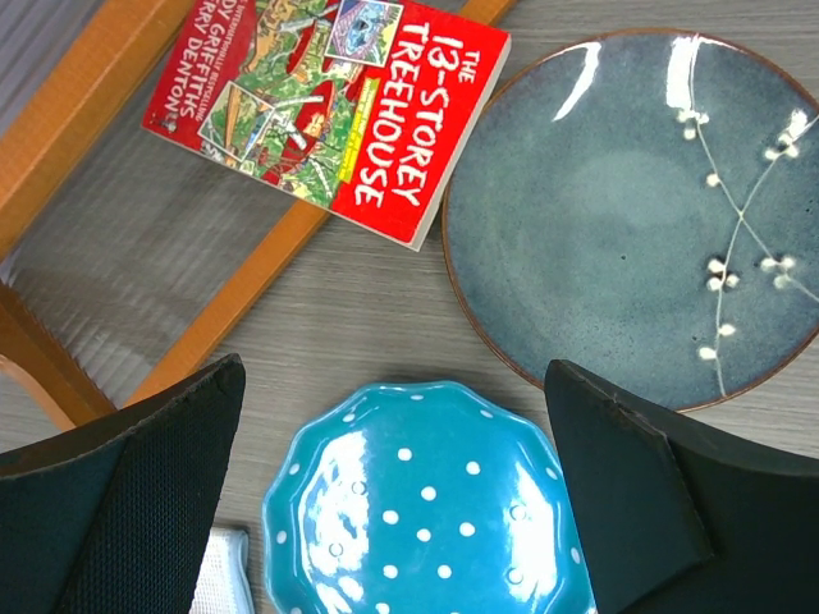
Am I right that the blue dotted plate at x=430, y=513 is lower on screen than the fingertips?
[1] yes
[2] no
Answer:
1
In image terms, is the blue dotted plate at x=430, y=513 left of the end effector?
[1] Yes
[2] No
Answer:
2
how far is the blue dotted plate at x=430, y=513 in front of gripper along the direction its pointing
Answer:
0.7 inches
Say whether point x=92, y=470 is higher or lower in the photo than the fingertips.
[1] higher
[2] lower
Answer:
2
